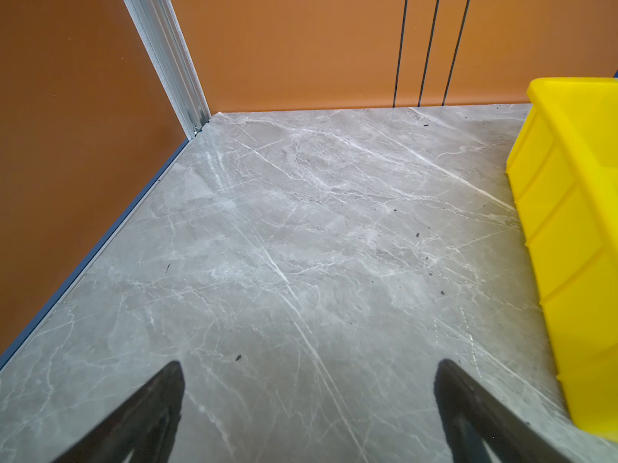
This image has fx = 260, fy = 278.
What's the camera's distance to point column 342, row 76?
About 39.7 centimetres.
Verify: point column 132, row 354 has smaller depth from the camera than point column 612, row 354. Reply YES or NO.
NO.
What's the z-distance of point column 262, row 297 from the camera?
About 20.2 centimetres.
